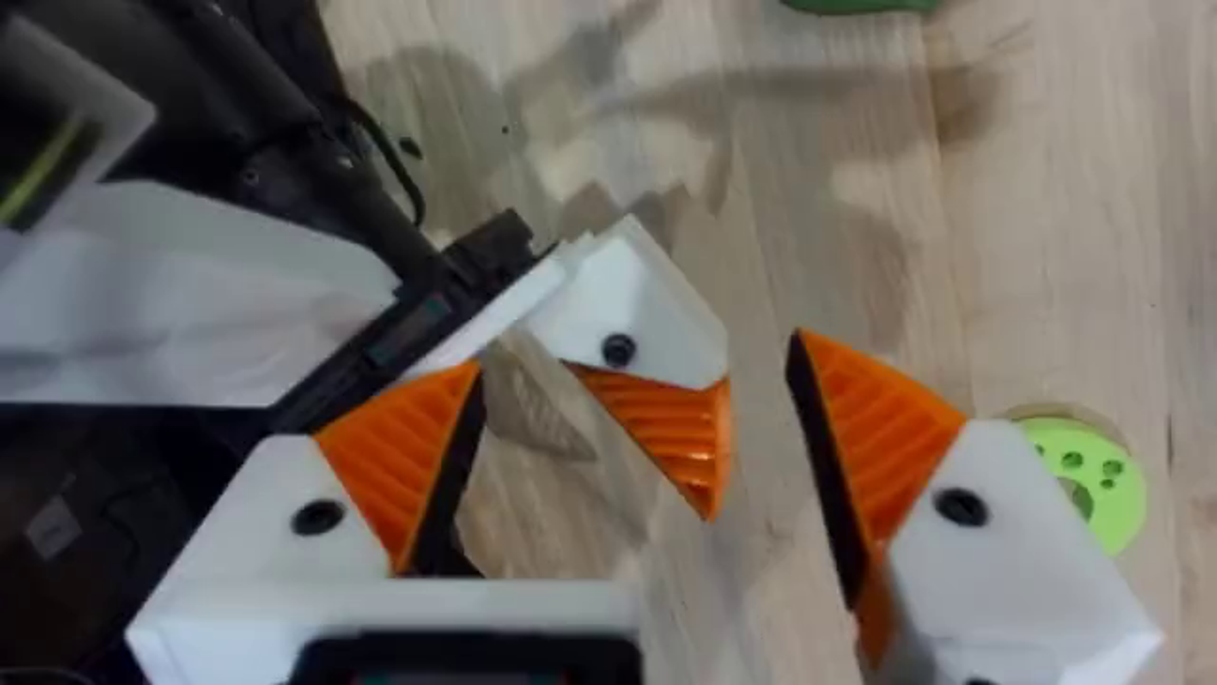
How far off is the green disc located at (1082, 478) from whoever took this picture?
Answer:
~35.2 cm.
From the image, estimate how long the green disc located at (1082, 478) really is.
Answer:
~7.3 cm.
